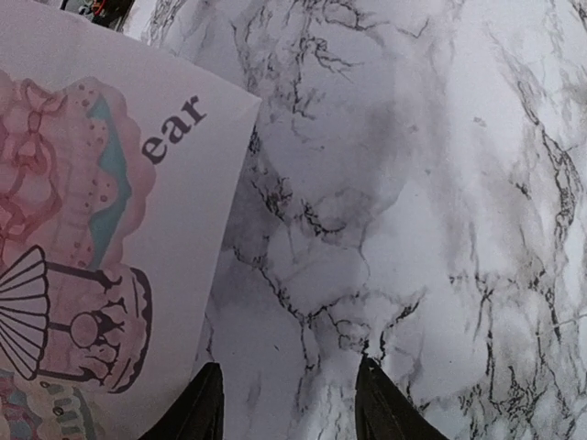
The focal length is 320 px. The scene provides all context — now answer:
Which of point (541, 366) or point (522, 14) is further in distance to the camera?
point (522, 14)

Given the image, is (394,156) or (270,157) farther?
(270,157)

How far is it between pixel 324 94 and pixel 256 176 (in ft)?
0.16

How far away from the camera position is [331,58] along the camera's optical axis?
0.14m

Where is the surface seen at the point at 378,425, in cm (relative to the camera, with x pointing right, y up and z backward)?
(2.4, -5.4, -6.8)

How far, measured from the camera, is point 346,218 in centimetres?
12.3

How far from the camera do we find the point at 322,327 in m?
0.12

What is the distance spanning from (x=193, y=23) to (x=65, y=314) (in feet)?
0.69

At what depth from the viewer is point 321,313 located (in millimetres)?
120

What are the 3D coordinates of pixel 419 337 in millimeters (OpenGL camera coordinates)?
(49, -44, -103)

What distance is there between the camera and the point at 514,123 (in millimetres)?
100

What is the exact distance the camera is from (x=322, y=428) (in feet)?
0.36

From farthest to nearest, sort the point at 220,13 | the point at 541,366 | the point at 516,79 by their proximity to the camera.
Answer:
the point at 220,13, the point at 516,79, the point at 541,366

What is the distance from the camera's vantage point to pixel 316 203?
129 millimetres

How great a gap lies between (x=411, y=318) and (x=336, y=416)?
0.05 meters

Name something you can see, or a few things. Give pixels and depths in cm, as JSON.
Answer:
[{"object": "marble worktop", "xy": [439, 183], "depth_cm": 11.0}]

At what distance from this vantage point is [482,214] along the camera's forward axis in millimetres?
101

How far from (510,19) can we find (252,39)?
140mm
